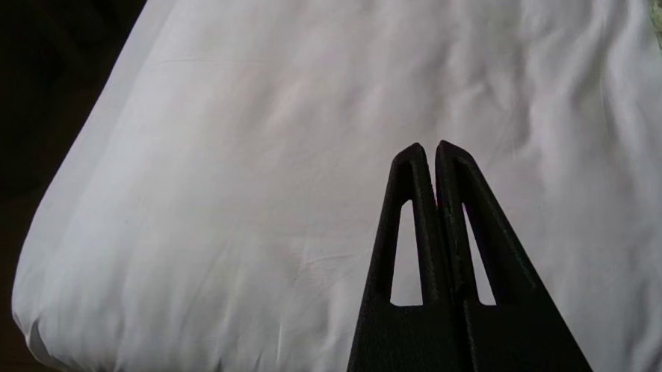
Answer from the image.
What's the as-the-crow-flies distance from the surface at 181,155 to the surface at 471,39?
about 249 millimeters
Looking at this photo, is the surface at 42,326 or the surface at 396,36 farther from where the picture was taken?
the surface at 396,36
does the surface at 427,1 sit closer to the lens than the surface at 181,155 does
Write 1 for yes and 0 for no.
0
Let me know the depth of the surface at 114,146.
about 343 millimeters
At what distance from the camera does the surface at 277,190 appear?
about 324 millimeters
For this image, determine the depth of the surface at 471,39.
about 398 millimeters
